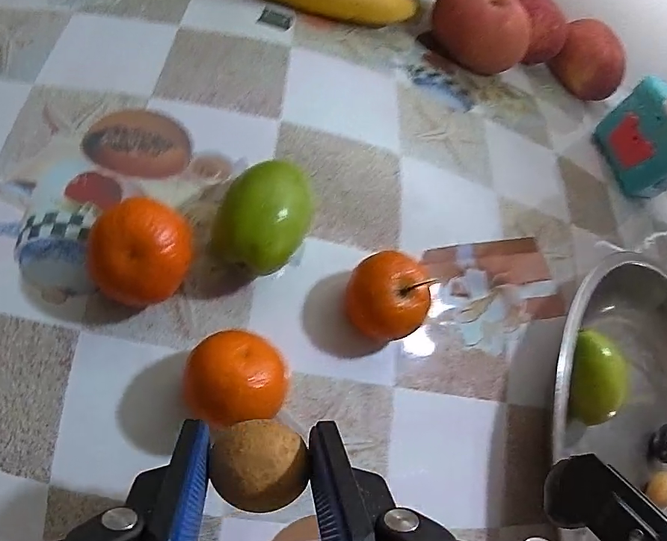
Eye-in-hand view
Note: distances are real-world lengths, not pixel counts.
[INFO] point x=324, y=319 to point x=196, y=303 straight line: 55 mm
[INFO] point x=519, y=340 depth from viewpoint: 231 mm
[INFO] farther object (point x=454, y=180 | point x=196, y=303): point x=454, y=180
